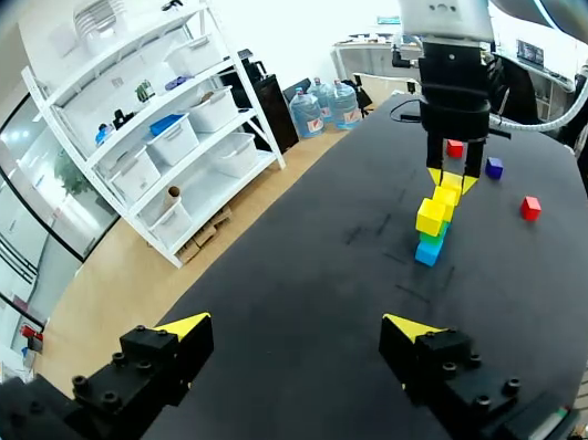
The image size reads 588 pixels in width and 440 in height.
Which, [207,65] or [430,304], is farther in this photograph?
[207,65]

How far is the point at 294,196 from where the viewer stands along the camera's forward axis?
464 mm

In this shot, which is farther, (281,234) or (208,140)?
(208,140)

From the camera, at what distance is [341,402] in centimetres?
20.4

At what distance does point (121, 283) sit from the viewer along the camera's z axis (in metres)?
1.529

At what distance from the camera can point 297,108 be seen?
1796 mm

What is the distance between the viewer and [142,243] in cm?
177.0

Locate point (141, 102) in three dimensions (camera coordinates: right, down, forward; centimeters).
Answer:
(-94.6, -75.0, 108.6)

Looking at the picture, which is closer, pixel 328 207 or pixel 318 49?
pixel 328 207

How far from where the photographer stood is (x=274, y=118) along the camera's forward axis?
1747 mm

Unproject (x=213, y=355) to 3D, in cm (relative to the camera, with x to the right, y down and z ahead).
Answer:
(-12.0, 19.8, 28.6)

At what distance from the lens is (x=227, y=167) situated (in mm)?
1598

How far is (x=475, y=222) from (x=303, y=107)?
1.745m

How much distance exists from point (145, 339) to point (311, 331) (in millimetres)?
250

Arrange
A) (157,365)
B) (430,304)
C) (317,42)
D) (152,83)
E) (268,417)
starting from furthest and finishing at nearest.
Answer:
1. (317,42)
2. (152,83)
3. (430,304)
4. (268,417)
5. (157,365)

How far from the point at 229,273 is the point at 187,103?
5.267 ft

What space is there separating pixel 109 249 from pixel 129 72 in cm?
183.5

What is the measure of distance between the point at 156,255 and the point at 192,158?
86.9cm

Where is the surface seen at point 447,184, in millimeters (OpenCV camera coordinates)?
(204, -51, 259)

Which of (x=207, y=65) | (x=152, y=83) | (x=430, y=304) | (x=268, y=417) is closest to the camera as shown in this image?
(x=268, y=417)

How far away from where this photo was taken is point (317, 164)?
514mm

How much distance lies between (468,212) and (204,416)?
521 mm

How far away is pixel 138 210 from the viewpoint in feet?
3.693
